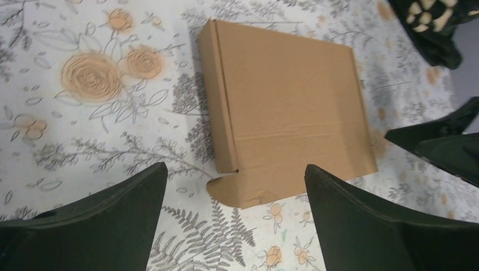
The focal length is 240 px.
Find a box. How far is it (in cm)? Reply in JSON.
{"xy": [288, 119], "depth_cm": 23.0}
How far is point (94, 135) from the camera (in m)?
0.17
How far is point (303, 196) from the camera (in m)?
0.27
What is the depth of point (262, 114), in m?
0.22
